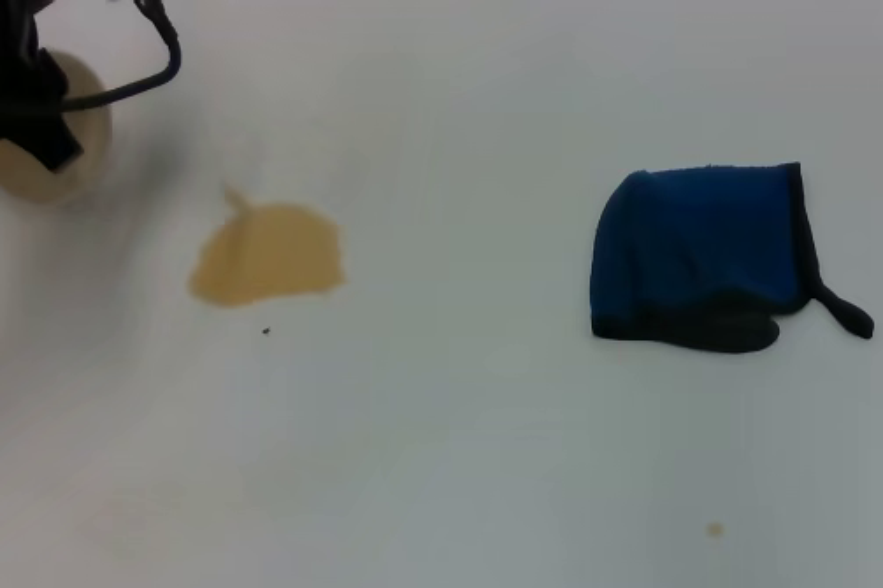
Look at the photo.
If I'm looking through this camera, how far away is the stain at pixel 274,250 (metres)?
0.616m
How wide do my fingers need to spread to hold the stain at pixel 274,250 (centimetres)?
8.3cm
